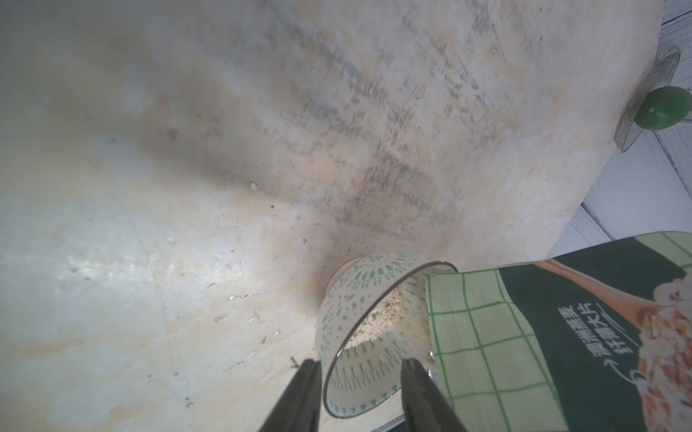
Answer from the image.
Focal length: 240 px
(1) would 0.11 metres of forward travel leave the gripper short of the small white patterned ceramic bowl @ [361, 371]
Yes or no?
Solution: no
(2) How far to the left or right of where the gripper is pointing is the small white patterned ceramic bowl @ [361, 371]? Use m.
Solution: 0.007 metres to the right
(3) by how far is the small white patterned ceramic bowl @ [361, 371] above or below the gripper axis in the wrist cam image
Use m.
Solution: 0.090 metres down
